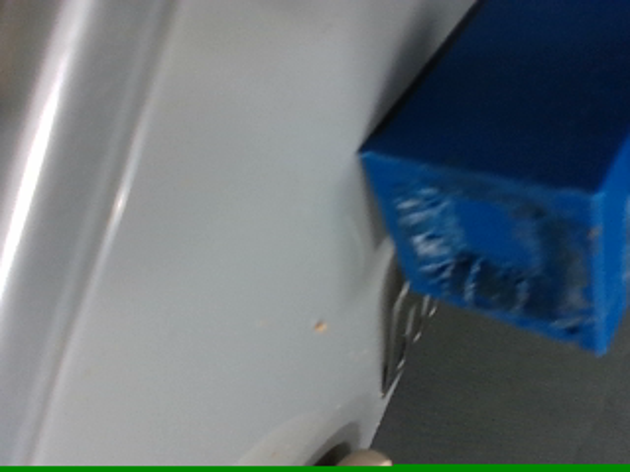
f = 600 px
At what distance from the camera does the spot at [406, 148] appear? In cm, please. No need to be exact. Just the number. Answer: 10
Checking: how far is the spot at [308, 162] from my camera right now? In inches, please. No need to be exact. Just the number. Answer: 4
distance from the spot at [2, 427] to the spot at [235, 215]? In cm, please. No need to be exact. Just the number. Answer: 4
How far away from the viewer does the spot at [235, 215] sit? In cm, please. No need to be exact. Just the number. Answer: 8
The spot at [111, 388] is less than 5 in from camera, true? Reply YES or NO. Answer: YES
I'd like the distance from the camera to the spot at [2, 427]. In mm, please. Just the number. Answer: 61
